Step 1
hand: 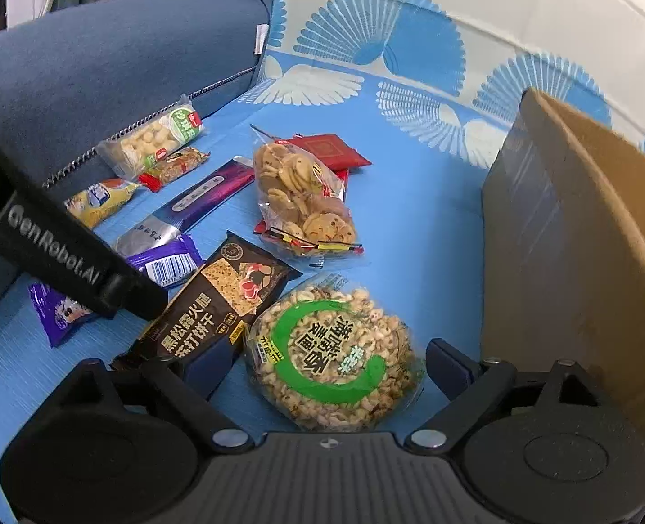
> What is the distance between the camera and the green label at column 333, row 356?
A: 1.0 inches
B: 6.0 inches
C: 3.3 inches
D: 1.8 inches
B
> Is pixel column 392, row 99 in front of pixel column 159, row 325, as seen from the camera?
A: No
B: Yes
A
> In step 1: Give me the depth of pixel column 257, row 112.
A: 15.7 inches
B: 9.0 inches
A
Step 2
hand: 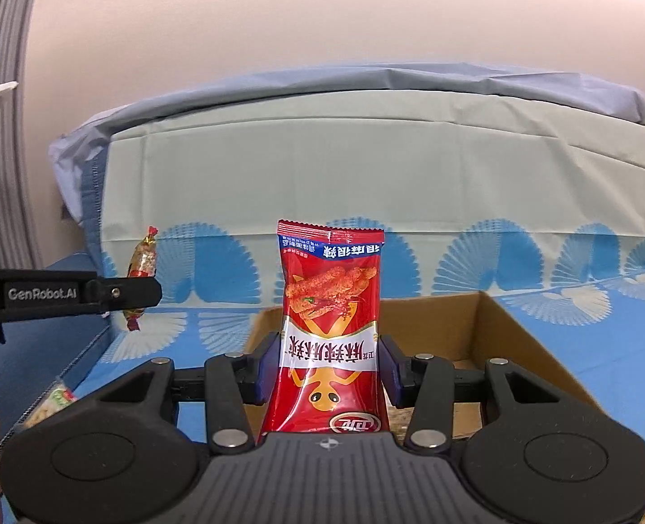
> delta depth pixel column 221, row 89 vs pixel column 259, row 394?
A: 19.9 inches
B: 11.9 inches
A
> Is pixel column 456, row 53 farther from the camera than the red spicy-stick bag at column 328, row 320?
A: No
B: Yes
B
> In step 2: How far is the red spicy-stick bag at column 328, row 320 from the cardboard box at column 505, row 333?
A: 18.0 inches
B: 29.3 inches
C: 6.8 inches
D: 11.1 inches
D
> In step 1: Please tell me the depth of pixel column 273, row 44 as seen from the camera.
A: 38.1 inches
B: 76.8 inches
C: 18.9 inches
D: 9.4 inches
C
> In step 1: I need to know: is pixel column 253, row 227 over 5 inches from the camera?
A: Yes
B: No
A
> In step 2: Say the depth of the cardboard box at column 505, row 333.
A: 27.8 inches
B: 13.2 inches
B
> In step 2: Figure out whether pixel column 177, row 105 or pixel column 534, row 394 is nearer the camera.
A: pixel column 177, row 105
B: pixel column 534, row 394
B
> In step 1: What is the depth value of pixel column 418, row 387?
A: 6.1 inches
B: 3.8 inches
A
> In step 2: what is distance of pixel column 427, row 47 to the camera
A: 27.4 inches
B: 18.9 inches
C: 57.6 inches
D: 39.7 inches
A
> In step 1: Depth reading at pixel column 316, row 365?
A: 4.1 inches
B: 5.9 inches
B
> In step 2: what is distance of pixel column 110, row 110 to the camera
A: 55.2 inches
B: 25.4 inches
B
